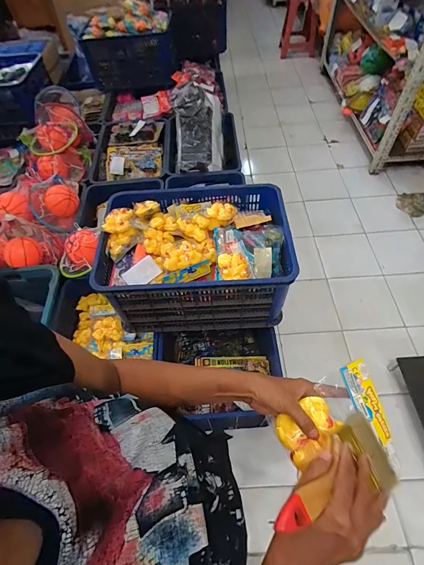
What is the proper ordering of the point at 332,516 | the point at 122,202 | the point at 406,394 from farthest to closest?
the point at 406,394, the point at 122,202, the point at 332,516

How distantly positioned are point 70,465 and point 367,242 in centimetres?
181.9

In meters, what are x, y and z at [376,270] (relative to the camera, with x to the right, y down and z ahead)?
(0.870, -0.061, 1.595)

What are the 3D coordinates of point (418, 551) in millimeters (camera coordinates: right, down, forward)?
(683, 889, 993)

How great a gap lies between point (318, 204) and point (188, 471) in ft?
6.169

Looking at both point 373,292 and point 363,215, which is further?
point 363,215

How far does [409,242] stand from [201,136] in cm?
130.4

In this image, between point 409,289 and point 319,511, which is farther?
point 409,289

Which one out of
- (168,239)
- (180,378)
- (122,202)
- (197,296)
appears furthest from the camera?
(122,202)

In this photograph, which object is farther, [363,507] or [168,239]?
[168,239]

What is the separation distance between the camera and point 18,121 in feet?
6.945

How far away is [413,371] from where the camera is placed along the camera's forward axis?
3.980ft

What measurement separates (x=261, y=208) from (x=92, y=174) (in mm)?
1188

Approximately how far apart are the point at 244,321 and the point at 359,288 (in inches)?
32.24

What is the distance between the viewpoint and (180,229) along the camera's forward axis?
1.013 meters

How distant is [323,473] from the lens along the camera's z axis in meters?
0.316

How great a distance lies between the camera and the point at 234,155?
1822 millimetres

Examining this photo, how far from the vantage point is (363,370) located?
42.2 centimetres

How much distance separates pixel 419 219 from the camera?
1.751 meters

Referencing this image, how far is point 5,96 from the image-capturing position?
6.625 ft

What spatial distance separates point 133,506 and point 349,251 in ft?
5.587

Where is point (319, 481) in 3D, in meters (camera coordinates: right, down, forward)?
(0.108, 0.201, 0.303)

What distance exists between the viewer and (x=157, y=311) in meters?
0.997
